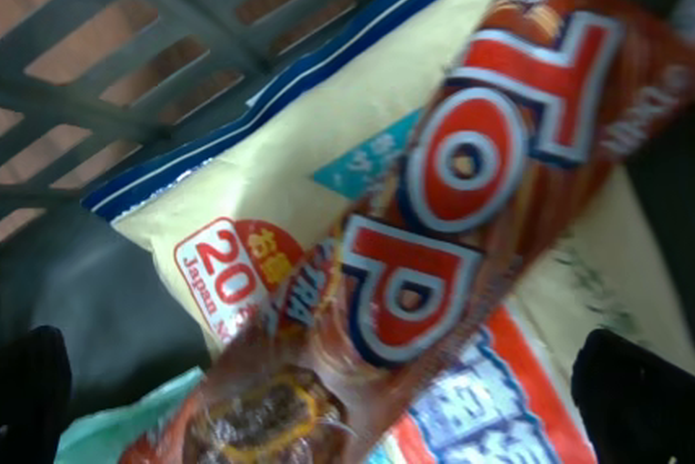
In the pointing direction, the distance still to close between the jaws and the packet @ [373, 315] is 22 mm.
In this image, the packet @ [373, 315] sits on the gripper's right.
